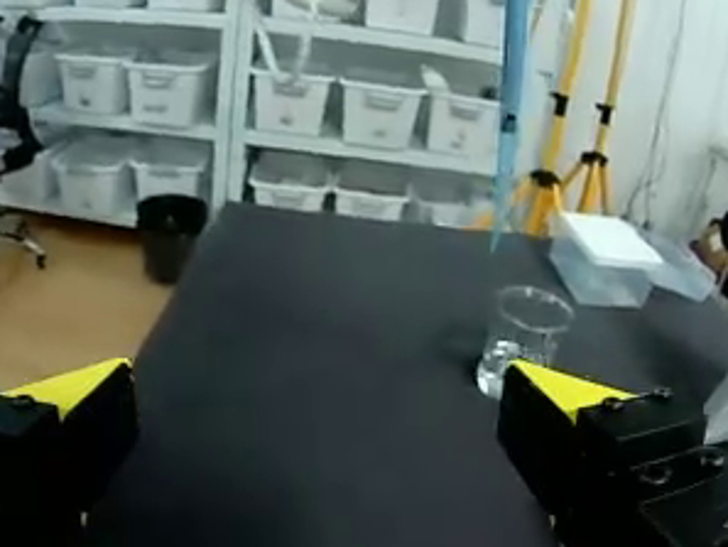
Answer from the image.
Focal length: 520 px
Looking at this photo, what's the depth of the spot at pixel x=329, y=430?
0.37 m
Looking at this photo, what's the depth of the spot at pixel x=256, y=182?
1.95 m
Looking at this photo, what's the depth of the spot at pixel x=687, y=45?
2.10 m
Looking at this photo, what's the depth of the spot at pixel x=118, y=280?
1.76 m
